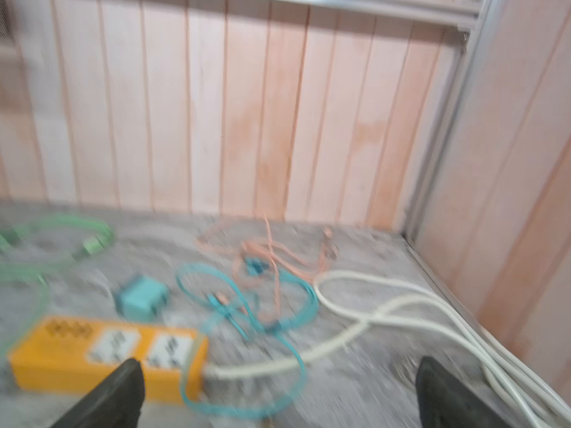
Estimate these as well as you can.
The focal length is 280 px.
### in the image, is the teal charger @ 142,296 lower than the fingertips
no

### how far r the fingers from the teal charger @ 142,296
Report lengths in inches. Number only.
11.6

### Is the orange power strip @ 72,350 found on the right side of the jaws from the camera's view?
no

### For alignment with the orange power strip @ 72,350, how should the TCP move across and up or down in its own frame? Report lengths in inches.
7.6 left, 5.2 down

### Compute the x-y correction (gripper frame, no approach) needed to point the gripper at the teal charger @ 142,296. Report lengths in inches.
6.6 left, 5.7 down

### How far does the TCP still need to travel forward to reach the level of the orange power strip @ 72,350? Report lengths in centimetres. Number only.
11.5

